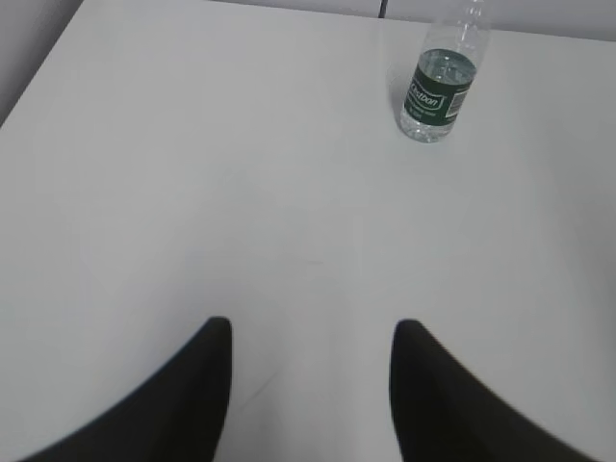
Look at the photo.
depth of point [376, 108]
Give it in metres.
Its depth is about 0.54 metres.
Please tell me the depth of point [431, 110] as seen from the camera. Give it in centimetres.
Estimated at 46 centimetres.
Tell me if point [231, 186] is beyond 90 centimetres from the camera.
No
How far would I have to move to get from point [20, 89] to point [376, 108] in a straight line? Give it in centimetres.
Roughly 41 centimetres in a straight line.
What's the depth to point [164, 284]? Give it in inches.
Depth: 14 inches.
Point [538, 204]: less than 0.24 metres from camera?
No
